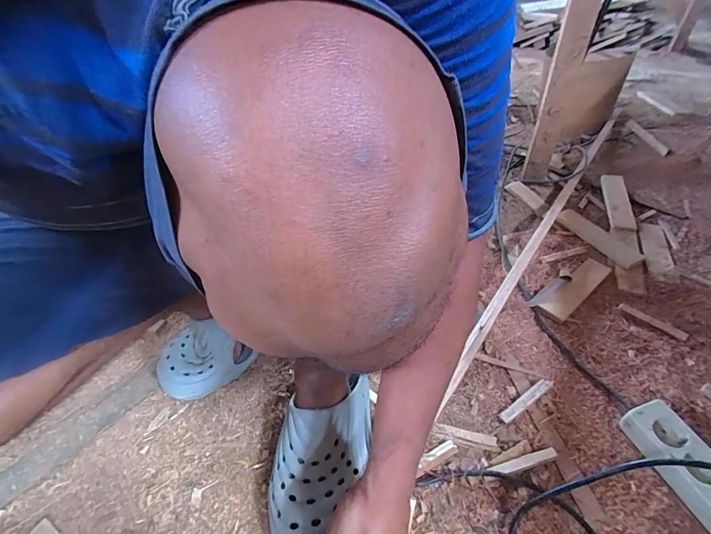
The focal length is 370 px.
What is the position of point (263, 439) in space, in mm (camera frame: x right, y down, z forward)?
(-132, 247, 532)

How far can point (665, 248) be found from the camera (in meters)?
0.857

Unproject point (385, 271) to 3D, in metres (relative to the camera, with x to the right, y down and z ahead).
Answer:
(0.011, 0.002, 0.131)

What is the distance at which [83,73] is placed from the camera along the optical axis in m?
0.170

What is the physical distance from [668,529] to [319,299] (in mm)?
575

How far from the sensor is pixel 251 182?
0.371ft

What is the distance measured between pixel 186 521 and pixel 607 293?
2.651ft

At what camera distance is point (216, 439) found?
0.533m

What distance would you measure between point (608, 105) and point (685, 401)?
121.3 centimetres

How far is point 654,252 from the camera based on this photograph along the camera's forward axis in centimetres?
84.7

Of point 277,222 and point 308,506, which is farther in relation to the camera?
point 308,506

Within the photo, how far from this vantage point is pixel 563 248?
33.39 inches

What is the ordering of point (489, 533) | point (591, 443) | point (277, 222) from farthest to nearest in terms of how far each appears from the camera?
1. point (591, 443)
2. point (489, 533)
3. point (277, 222)

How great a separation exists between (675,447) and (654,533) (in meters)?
0.103

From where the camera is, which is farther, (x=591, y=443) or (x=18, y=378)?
(x=591, y=443)

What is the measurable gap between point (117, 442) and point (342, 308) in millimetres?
569

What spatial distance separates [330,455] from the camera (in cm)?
46.0

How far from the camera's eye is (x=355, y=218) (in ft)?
0.395

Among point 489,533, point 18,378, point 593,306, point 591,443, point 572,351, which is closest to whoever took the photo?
point 18,378

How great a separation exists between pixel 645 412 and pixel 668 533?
0.461 ft

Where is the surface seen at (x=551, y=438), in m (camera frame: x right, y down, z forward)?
(0.278, 0.244, 0.527)

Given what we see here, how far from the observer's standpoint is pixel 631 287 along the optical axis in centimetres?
75.8

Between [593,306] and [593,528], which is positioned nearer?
[593,528]
